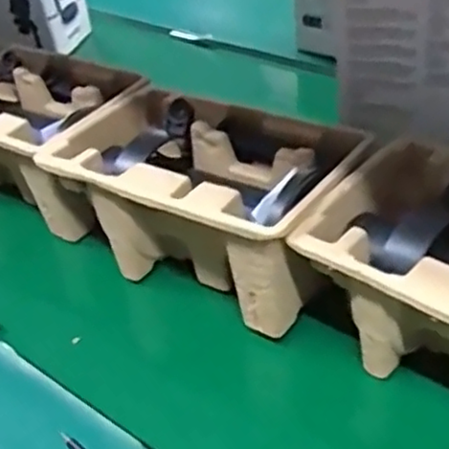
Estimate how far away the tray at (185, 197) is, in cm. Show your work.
Endpoints: (35, 162), (300, 256)
Actual span ≈ 22.4 cm
Apparent span = √((300 − 35)² + (256 − 162)²) = 281 px
Focal length ≈ 670 px
Distance from the camera = focal length × actual span / apparent span = 670 × 22.4 / 281 = 53.4 cm
